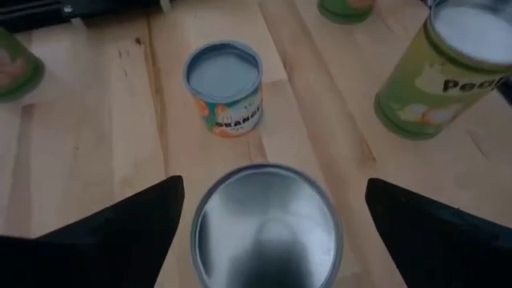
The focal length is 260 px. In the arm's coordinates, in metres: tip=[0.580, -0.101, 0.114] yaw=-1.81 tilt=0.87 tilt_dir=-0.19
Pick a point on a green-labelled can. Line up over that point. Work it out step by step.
Green-labelled can: at (22, 67)
Going straight down, the gripper lands at: (281, 203)
Error right in the picture ≈ -0.259 m
Error up in the picture ≈ 0.166 m
Picture right, in the arm's axes = (cos(yaw), sin(yaw)) = (cos(-1.81), sin(-1.81)) = (-0.237, -0.972)
Picture up, in the arm's axes = (-sin(yaw), cos(yaw)) = (0.972, -0.237)
Move = error right × picture right + error up × picture up = -0.259 × (-0.237, -0.972) + 0.166 × (0.972, -0.237) = (0.223, 0.212) m
Goal = tip + move = (0.580, -0.101) + (0.223, 0.212) = (0.803, 0.111) m
Distance to move = √(0.223² + 0.212²) = 0.308 m
Lined up before moving (within 0.02 m)? 0.308 ≥ 0.02, so no
